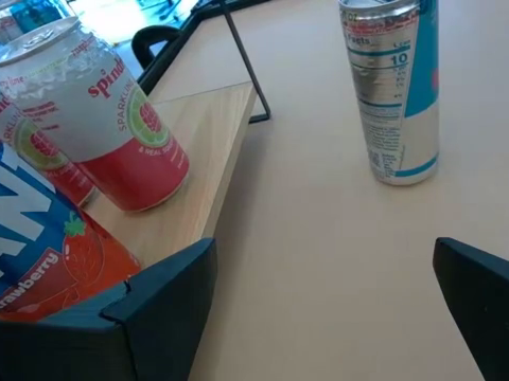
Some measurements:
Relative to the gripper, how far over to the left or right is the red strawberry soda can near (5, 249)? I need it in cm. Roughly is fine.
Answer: left: 13cm
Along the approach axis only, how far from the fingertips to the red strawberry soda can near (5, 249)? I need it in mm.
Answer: 27mm
